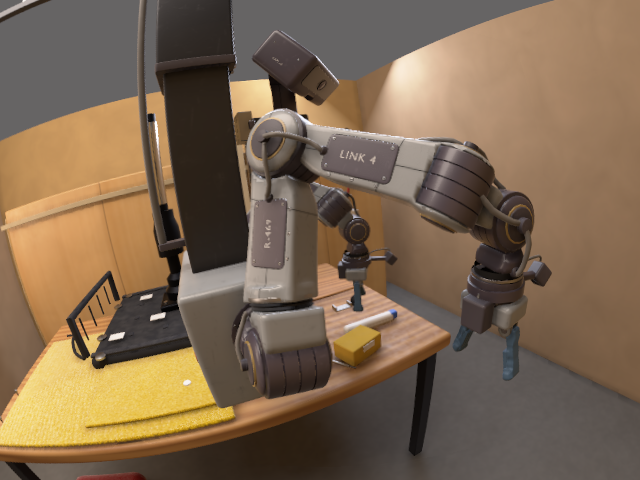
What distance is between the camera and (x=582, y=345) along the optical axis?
1144 millimetres

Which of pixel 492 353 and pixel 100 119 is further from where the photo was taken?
pixel 100 119

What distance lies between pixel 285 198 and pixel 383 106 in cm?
255.0

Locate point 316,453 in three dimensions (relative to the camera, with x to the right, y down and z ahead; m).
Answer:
(-0.017, 1.053, 1.155)

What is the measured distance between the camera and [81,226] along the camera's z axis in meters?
1.306

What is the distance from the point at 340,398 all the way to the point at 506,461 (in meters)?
0.998

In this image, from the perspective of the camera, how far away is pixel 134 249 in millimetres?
1477

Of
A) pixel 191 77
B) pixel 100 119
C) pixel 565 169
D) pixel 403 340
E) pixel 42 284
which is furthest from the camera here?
pixel 100 119

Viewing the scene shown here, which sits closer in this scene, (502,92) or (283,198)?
(283,198)

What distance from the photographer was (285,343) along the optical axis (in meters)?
0.294

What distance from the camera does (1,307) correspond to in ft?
4.315

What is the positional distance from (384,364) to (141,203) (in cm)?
151.4

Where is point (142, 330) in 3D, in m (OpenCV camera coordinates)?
(-0.731, 0.373, 0.994)

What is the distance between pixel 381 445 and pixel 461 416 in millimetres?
461

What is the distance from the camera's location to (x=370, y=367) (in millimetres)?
790

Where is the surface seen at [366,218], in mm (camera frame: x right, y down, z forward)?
(341, -158, 2096)

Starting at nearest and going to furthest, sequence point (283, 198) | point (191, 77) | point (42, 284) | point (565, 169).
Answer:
point (283, 198) < point (191, 77) < point (565, 169) < point (42, 284)

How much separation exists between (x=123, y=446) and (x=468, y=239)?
7.352 feet

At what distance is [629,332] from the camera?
847mm

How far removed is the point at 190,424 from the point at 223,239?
52.7 centimetres

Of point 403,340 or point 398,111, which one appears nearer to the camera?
point 403,340

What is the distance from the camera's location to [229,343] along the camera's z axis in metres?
0.379

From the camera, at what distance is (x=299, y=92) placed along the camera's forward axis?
1.423 ft
